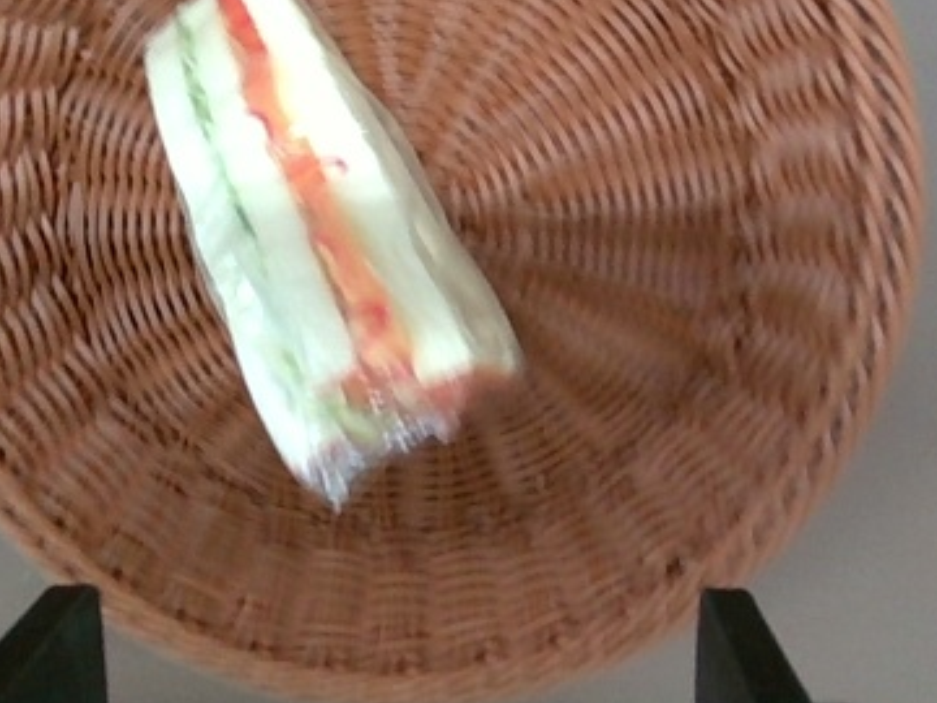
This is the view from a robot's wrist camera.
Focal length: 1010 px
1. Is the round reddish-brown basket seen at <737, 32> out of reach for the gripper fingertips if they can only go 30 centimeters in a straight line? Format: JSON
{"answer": false}
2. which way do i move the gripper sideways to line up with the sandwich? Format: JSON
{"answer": "left"}
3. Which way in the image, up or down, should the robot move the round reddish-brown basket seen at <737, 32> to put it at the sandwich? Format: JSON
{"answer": "down"}
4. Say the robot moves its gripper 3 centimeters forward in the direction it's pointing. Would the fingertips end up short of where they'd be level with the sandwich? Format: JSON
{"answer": true}
